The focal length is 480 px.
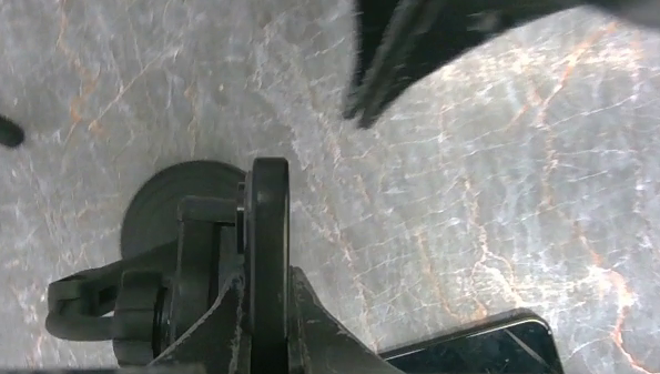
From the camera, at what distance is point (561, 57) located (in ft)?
1.030

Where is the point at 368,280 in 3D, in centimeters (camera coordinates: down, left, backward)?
(6.3, -2.5, -32.3)

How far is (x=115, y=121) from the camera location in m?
0.319

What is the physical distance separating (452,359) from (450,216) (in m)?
0.093

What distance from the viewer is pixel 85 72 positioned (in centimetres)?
31.7

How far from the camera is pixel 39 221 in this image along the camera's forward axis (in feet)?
1.060

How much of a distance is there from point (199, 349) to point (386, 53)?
8.9 cm

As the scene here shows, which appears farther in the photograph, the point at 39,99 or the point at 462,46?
the point at 39,99

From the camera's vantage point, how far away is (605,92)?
315 mm

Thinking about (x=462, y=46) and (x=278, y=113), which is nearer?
(x=462, y=46)

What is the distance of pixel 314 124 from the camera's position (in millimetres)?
318

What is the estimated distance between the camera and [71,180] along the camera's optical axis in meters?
0.321

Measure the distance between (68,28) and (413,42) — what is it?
287mm

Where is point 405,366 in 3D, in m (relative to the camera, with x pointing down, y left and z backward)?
(0.119, -0.049, -0.319)

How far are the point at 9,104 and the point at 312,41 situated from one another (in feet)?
0.710

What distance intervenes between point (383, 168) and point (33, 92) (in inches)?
9.70

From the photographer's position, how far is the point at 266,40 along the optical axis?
31.5cm

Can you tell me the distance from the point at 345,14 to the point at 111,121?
172 mm

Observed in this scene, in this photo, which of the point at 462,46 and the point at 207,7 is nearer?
the point at 462,46

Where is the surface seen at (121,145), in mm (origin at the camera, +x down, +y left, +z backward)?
(-28, 144, -320)

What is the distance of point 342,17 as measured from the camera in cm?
31.4
